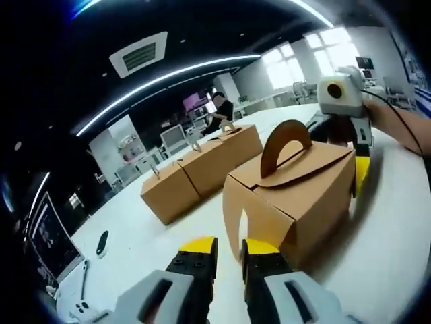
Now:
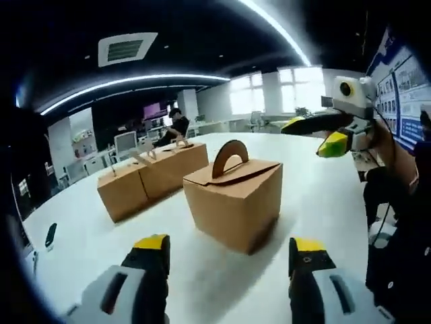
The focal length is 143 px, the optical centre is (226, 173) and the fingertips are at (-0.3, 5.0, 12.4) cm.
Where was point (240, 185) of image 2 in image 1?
[300, 187]
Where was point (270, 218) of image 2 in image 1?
[340, 215]
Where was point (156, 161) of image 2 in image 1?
[202, 154]
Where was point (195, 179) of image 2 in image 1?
[241, 177]
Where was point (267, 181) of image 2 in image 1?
[336, 182]
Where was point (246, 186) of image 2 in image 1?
[308, 190]
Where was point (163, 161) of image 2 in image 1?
[209, 153]
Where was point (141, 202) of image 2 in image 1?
[193, 199]
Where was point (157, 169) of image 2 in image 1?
[205, 162]
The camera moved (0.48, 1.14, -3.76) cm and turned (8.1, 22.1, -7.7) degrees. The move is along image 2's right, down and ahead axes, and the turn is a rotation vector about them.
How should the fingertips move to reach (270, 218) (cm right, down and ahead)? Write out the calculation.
In image 1: (340, 215)
Lens distortion: too large to triangulate
Depth by eye: about 17.6 cm
Right of the camera: about 5.9 cm
Down from the camera: about 6.0 cm
Offset = (right, down, depth) - fingertips = (5.9, 6.0, 17.6) - (-0.3, 5.0, 12.4) = (6.2, 1.0, 5.2) cm
Is that point where the fingertips would close? no
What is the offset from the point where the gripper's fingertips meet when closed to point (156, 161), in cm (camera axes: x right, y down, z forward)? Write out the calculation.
In image 1: (202, 154)
Lens distortion: too large to triangulate
Depth by eye: about 27.6 cm
Right of the camera: about -14.7 cm
Down from the camera: about -2.4 cm
Offset = (right, down, depth) - fingertips = (-14.7, -2.4, 27.6) - (-0.3, 5.0, 12.4) = (-14.4, -7.4, 15.2) cm
Is that point where the fingertips would close? no
